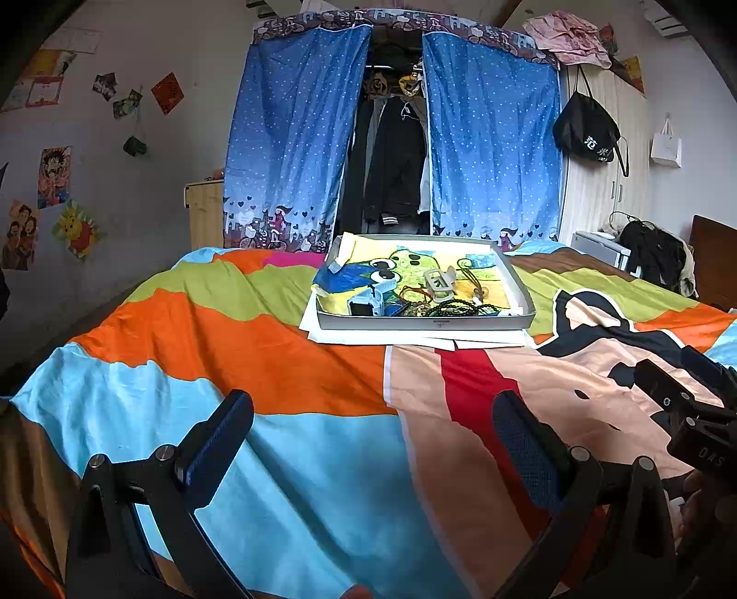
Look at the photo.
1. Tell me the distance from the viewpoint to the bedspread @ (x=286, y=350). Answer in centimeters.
Its depth is about 37.4 cm.
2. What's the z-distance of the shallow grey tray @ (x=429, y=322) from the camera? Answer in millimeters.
Somewhere near 412 mm.
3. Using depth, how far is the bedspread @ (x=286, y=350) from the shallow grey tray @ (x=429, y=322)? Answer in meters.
Around 0.209 m, point to point.
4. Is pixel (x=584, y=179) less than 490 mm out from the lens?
nope
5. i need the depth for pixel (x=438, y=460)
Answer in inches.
Maybe 9.4 in.
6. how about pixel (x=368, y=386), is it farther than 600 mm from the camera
nope
